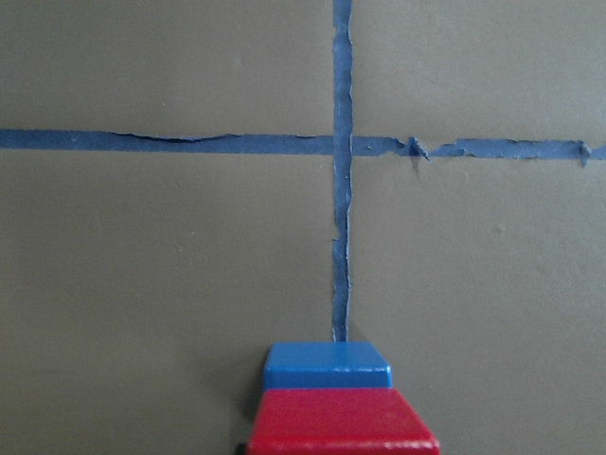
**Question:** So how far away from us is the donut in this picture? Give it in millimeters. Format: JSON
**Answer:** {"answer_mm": null}

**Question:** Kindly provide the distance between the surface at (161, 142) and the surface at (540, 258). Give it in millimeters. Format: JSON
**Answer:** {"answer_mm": 202}

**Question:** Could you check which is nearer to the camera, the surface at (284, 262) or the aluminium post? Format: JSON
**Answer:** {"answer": null}

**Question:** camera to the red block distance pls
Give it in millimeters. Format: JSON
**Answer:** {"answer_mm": 136}

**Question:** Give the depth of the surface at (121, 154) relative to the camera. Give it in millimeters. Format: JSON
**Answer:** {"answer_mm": 221}

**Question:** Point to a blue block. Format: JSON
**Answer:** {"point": [326, 365]}

